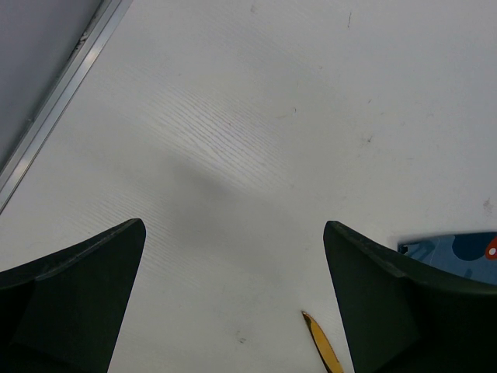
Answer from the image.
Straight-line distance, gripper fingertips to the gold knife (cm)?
Measured at the fingertips, my distance to the gold knife is 28.4 centimeters.

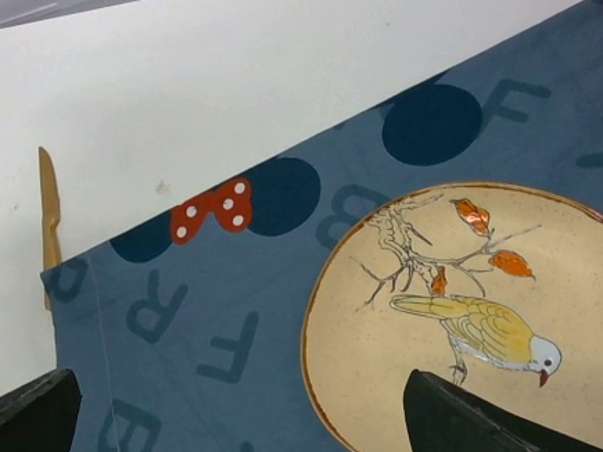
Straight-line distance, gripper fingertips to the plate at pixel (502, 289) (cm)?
Measured at the fingertips, my distance to the plate is 24.6 centimeters.

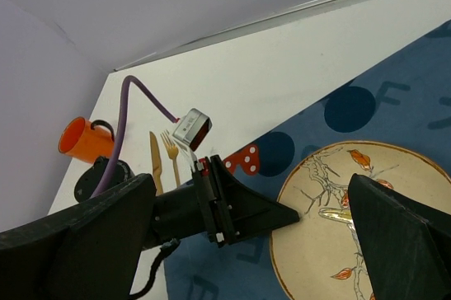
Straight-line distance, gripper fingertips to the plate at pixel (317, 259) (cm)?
Measured at the fingertips, my distance to the plate is 24.8 centimeters.

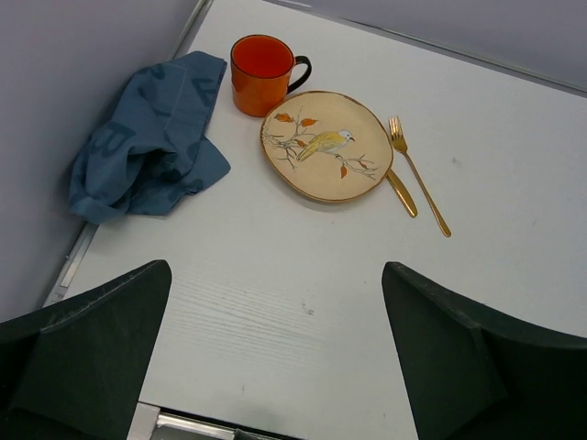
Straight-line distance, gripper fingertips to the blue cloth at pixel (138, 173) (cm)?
Measured at the fingertips, my distance to the blue cloth is 37.8 centimeters.

